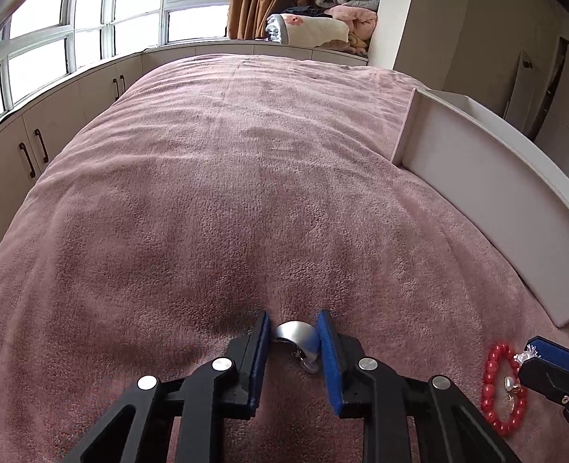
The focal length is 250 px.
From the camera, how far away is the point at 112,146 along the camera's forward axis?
19.1 cm

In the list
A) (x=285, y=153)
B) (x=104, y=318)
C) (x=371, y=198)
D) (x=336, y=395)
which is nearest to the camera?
(x=336, y=395)

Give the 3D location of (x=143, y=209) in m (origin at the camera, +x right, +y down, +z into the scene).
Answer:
(-0.093, -0.017, 0.143)

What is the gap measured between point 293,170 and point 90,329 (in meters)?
0.177

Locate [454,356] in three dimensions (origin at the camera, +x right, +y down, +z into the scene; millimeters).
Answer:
(101, 71, 106)

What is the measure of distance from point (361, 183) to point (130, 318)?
193 millimetres

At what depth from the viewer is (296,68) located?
0.477 meters

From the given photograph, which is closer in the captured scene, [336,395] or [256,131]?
[336,395]

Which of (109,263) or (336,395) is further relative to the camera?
(109,263)

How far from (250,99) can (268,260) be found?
264 millimetres

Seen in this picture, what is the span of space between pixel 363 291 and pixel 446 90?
1.738 metres

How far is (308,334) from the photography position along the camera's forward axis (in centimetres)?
10.3

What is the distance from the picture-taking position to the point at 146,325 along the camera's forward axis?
98 mm

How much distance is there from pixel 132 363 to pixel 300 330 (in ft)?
0.267

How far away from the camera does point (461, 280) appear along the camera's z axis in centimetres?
14.5

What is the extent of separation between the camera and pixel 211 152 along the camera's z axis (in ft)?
0.645

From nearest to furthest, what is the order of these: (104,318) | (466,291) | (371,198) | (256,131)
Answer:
(104,318), (466,291), (371,198), (256,131)

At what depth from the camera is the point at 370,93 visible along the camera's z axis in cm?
43.9

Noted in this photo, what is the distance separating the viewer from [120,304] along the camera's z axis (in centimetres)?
10.2

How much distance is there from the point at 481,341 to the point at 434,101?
0.208 m

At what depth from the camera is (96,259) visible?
0.373 ft

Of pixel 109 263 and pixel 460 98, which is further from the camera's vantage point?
pixel 460 98

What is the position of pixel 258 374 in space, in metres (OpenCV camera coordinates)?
(-0.010, 0.050, 0.076)
